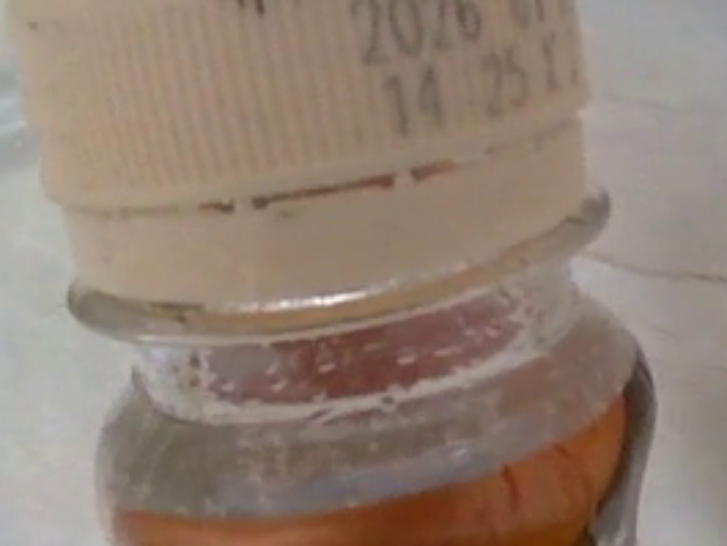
<question>Given the surface at <316, 459> and the surface at <621, 23>, return the one farther from the camera.</question>
<answer>the surface at <621, 23></answer>
<question>distance camera the surface at <467, 314>
Use meters.</question>
<answer>0.064m</answer>
<question>The surface at <144, 316> — depth, in meters?</question>
<answer>0.065m</answer>
<question>At what distance from the camera does the surface at <264, 495> appear, in meters?</question>
<answer>0.062m</answer>
<question>What's the length of the vector from the surface at <437, 218> to the surface at <144, 316>, in meters?</question>
<answer>0.018m</answer>
<question>How long would a straight line from the surface at <621, 23> to the surface at <316, 459> be, in meters?</question>
<answer>0.107m</answer>
<question>Judging from the image, how far is the surface at <264, 495> from the surface at <426, 366>, in meters?</question>
<answer>0.012m</answer>
